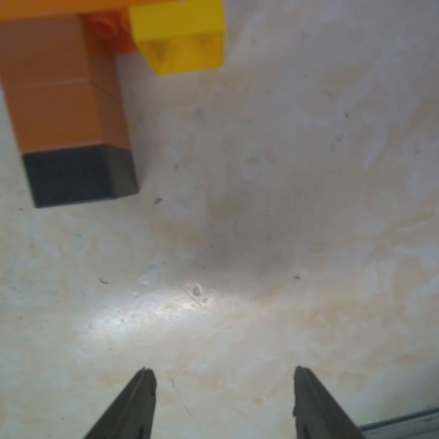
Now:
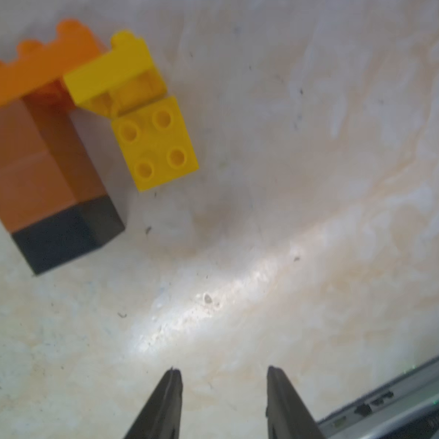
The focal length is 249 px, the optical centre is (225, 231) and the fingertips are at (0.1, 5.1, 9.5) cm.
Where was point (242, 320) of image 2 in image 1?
[226, 323]
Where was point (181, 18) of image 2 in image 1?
[254, 4]
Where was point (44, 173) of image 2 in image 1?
[78, 102]
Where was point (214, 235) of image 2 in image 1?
[223, 228]
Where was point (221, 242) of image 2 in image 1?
[227, 237]
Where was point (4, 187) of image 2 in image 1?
[31, 102]
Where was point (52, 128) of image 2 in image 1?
[98, 61]
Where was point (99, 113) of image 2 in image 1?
[149, 62]
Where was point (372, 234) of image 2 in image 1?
[375, 276]
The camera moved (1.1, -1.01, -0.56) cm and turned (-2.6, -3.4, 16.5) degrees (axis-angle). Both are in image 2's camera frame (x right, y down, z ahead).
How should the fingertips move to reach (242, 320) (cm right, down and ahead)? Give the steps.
In image 1: (226, 323)
Lens distortion: small, but non-square pixels can throw off triangulation
Depth ≈ 14.9 cm
Right of the camera ≈ 1.0 cm
Down from the camera ≈ 4.9 cm
From the fingertips = (right, down, depth) − fingertips = (1.0, 4.9, 14.9) − (0.1, 5.1, 9.5) = (0.9, -0.2, 5.4) cm
Would the fingertips close on that exact spot? no
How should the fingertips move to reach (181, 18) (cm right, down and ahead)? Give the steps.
In image 1: (254, 4)
Lens distortion: small
Corrected for the turn = (254, 4) rotated by (2.6, 3.4, -16.5) degrees = (200, -19)
Shift in y = -19 − 18 = -37 px
Pixels from centre = -19 − 231 = -250 px
Depth = (focal length × move down − pixels from centre × move ahead) / shift = (249 × (-1.01) − (-250) × (-0.56)) / (-37) = (-251.49 − 140) / (-37) = -391.49 / (-37) = 10.6 cm
Right of the camera ≈ -1.9 cm
Down from the camera ≈ -8.5 cm
From the fingertips = (right, down, depth) − fingertips = (-1.9, -8.5, 10.6) − (0.1, 5.1, 9.5) = (-2.0, -13.6, 1.1) cm
Would the fingertips close on that exact spot? no
